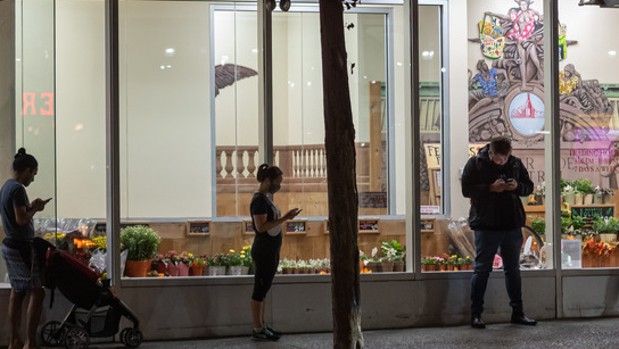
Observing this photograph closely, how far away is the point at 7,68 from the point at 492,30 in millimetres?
6220

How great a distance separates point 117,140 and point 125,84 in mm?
1253

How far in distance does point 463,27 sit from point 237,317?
15.9 ft

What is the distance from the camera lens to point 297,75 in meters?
15.6

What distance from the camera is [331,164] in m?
10.6

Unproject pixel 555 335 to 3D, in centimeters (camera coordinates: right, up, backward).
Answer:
(281, -184, -1418)

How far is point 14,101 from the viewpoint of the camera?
569 inches

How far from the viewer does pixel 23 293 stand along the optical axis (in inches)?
512

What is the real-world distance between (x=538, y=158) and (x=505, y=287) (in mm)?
1825

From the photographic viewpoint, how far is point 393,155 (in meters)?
15.8

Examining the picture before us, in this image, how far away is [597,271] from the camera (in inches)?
626

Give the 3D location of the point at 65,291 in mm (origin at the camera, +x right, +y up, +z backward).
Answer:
(-2569, -1235, -12784)

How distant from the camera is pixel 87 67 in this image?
14.3 meters

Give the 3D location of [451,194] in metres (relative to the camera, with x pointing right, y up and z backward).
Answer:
(1.81, -0.26, -15.85)

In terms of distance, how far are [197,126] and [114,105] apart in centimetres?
178

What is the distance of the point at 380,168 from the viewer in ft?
52.1

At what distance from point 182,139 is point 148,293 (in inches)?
90.9

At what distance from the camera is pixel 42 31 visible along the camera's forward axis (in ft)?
47.2
